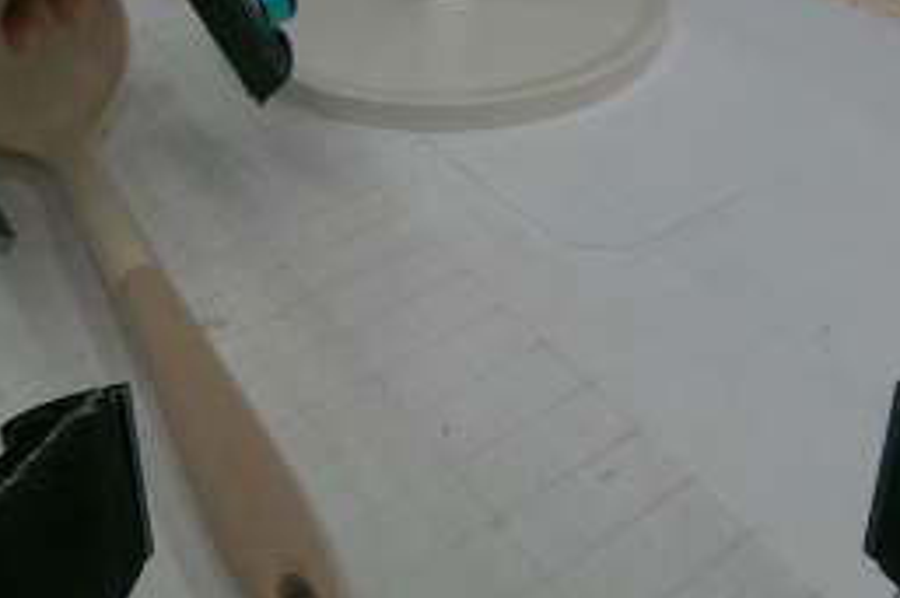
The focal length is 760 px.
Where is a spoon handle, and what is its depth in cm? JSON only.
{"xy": [239, 477], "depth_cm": 18.3}
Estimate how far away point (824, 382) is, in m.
0.210
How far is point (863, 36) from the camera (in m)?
0.339
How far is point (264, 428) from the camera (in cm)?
20.2
